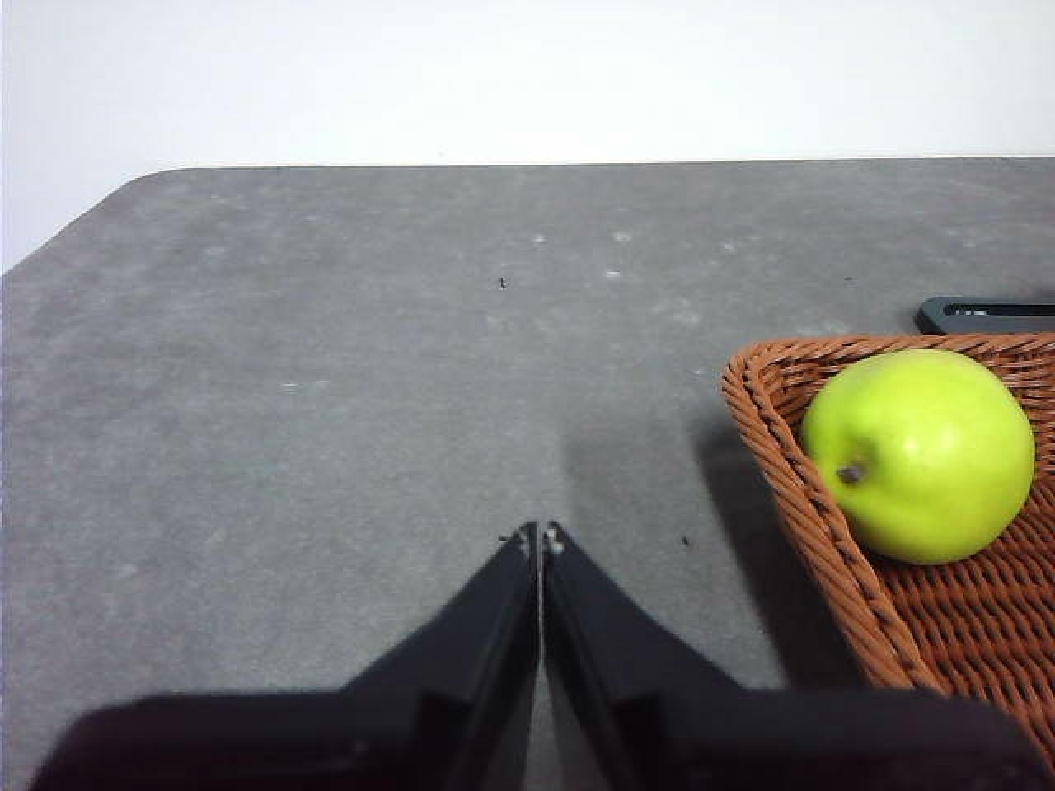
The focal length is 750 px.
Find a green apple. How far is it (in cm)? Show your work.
Pixel: (917, 440)
Endpoints: (871, 358), (981, 548)
Span in pixels = sqrt((981 - 871)**2 + (548 - 358)**2) = 220 px
True span ~ 7.0 cm
Distance = focal length * true span / span in pixels = 750 * 7.0 / 220 = 23.9 cm
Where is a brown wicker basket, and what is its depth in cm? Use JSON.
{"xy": [965, 627], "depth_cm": 24.4}
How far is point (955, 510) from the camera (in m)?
0.230
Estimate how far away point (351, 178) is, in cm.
69.9
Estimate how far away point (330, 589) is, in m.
0.277
